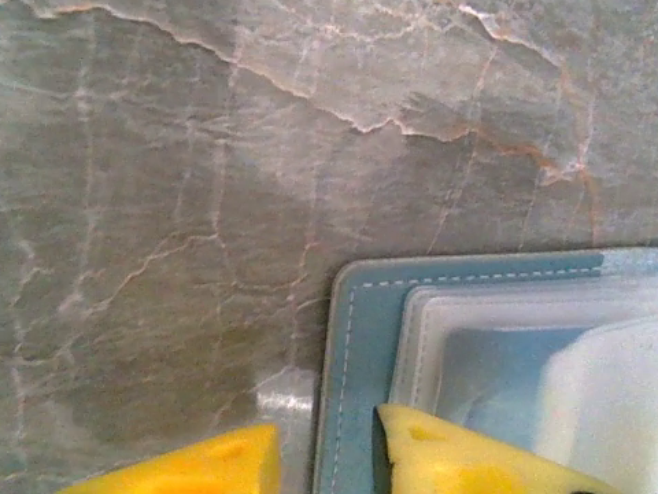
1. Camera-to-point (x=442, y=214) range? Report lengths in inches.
4 inches
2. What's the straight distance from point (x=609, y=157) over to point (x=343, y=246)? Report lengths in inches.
2 inches
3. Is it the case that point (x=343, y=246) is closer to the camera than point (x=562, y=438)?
yep
